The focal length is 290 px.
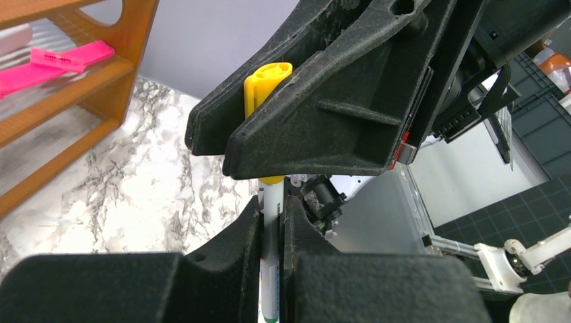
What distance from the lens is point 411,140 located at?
135 mm

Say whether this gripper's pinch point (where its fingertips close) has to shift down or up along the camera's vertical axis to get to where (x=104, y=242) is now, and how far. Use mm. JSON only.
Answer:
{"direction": "down", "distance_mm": 93}

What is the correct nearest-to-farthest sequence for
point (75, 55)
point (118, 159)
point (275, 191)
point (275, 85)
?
point (275, 85) < point (275, 191) < point (75, 55) < point (118, 159)

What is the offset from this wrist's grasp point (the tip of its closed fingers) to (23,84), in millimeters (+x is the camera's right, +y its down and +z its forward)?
(-279, -106, 164)

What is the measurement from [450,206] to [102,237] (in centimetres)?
247.0

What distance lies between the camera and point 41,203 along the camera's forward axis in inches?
15.78

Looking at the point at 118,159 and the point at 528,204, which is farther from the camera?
the point at 528,204

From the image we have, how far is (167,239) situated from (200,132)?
0.438 meters

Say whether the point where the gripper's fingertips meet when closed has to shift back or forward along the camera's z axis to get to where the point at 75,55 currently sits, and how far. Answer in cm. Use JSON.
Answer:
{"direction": "forward", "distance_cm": 22.0}

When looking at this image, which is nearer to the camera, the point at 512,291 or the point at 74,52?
the point at 74,52

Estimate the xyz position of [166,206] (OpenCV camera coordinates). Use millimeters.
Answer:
(-208, 71, 498)

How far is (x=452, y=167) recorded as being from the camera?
2378 millimetres

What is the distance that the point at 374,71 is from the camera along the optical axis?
113 millimetres

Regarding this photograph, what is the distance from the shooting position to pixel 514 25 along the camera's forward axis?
0.529 ft

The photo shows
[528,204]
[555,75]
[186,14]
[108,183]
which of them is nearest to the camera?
[108,183]

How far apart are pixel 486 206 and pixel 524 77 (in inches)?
39.32

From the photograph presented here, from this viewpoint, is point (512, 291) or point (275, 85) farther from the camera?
point (512, 291)

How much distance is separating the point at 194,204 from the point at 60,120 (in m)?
0.256

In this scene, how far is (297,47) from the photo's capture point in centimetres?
10.4

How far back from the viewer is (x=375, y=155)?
12.5cm

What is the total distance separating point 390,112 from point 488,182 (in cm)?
249.6

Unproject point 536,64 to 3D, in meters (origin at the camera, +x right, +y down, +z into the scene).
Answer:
(1.797, -0.724, 2.087)

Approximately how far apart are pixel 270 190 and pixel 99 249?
412mm

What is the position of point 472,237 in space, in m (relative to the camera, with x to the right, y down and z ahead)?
(1.289, 0.509, 2.026)

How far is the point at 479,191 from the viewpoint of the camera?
2186 millimetres

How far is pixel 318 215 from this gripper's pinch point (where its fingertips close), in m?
0.403

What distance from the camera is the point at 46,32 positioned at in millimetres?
379
